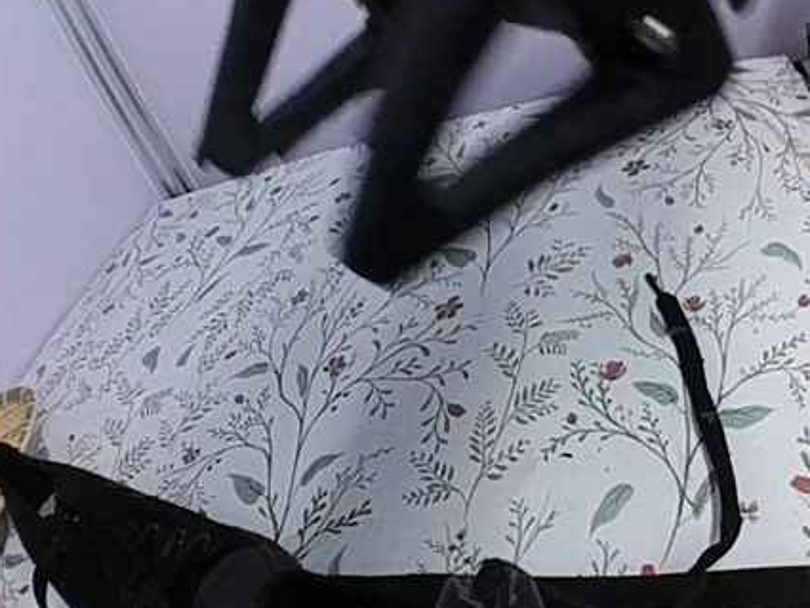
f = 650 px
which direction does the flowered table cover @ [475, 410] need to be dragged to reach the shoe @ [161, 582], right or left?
left
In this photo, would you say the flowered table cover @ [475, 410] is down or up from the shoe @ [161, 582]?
up
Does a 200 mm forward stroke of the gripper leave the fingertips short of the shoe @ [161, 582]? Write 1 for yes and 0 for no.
0
